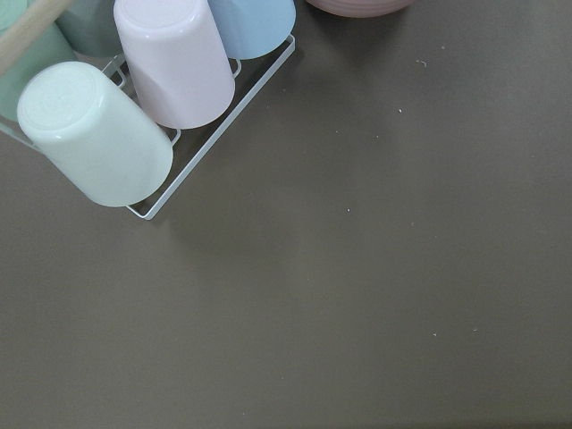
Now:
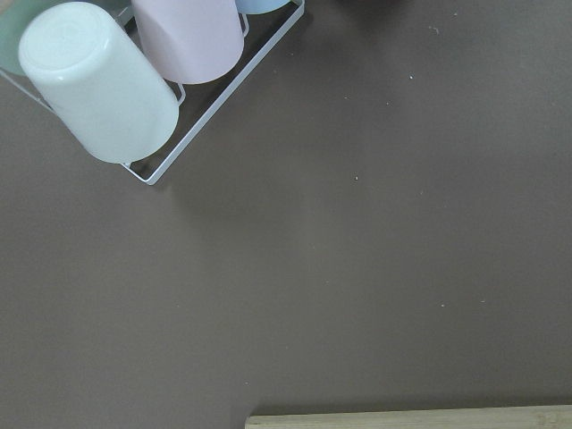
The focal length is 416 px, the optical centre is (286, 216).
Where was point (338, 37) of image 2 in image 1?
[328, 73]
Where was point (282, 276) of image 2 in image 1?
[277, 308]
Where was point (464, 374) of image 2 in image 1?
[457, 403]
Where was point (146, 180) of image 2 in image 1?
[143, 215]
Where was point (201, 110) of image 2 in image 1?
[196, 146]
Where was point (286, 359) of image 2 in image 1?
[282, 391]
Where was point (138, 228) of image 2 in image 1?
[137, 263]
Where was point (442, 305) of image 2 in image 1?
[435, 334]
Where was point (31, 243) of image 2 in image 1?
[33, 279]
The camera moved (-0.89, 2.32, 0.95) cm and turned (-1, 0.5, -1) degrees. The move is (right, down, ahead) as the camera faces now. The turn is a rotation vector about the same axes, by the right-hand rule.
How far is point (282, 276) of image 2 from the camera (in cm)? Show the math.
In image 1: (277, 308)
Lens distortion: small
Corrected for the turn = (277, 308) rotated by (1, -0.5, 1) degrees = (272, 300)
Parallax in y = 300 - 276 = 24 px
Pixels from centre = 300 - 216 = 84 px
Depth = (focal length · move down - pixels from centre · move ahead) / parallax = (416 · 2.32 - 84 · 0.95) / 24 = (965.12 - 79.8) / 24 = 885.32 / 24 = 36.9 cm
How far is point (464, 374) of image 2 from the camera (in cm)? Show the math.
In image 1: (457, 403)
Lens distortion: small
Corrected for the turn = (457, 403) rotated by (1, -0.5, 1) degrees = (448, 397)
Parallax in y = 397 - 374 = 23 px
Pixels from centre = 397 - 216 = 181 px
Depth = (focal length · move down - pixels from centre · move ahead) / parallax = (416 · 2.32 - 181 · 0.95) / 23 = (965.12 - 171.95) / 23 = 793.17 / 23 = 34.5 cm
